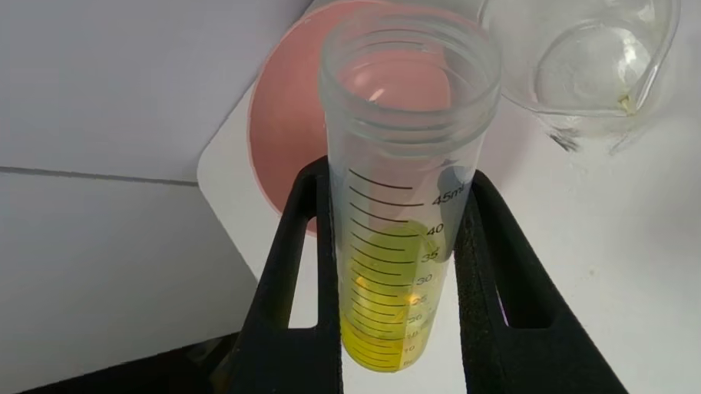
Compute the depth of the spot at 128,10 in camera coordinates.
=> 0.314 m
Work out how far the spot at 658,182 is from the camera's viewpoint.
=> 0.282 m
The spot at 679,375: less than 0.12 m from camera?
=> no
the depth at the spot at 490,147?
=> 0.333 m
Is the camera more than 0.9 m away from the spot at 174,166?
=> no
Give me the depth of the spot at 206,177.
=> 0.470 m
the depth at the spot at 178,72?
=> 0.379 m
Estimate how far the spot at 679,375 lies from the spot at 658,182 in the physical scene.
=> 0.108 m
